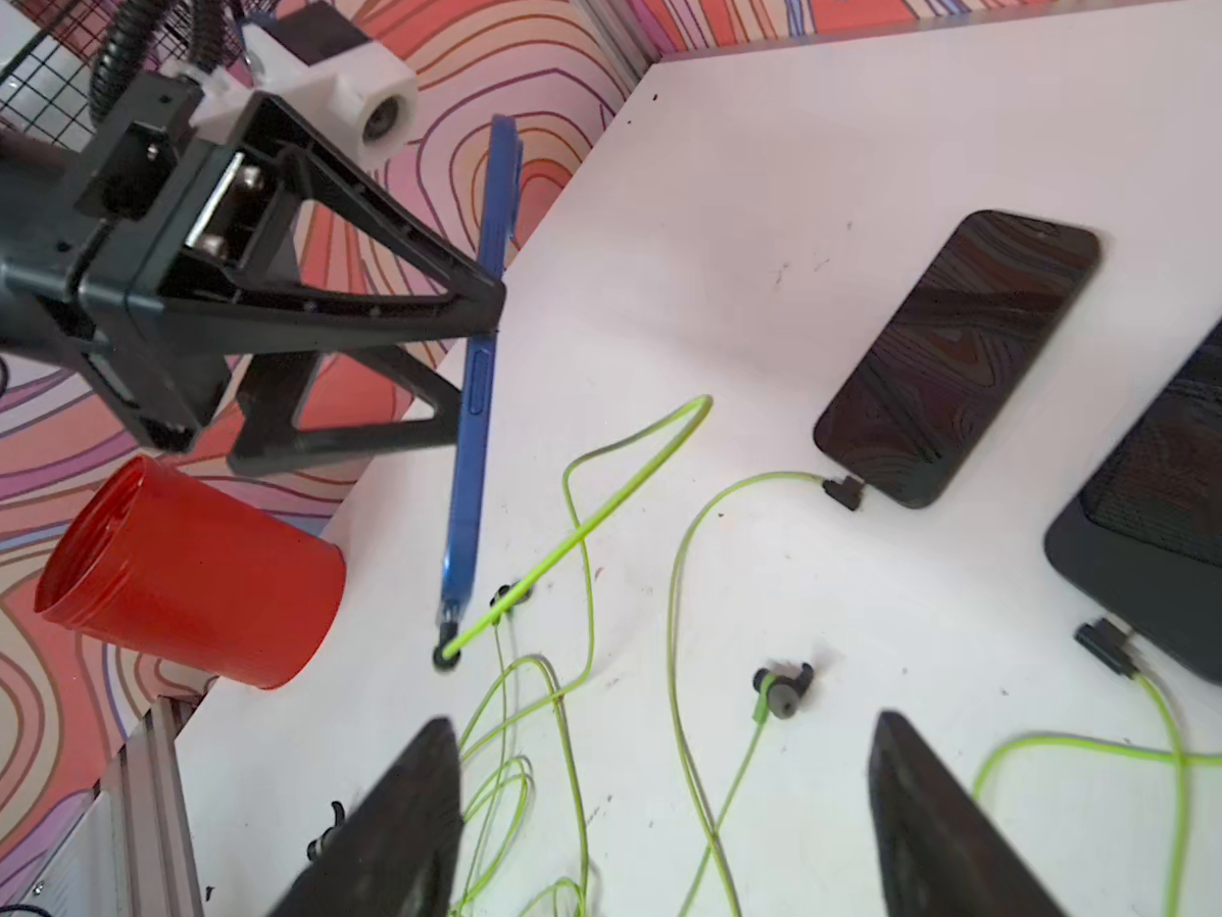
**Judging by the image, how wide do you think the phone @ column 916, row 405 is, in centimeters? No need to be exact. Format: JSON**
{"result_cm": 7}

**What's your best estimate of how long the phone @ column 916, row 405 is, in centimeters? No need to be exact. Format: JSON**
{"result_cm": 15}

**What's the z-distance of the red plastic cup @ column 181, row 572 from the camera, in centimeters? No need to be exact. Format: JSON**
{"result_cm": 44}

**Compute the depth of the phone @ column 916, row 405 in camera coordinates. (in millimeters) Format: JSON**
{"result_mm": 330}

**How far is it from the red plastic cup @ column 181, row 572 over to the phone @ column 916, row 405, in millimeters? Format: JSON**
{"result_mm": 461}

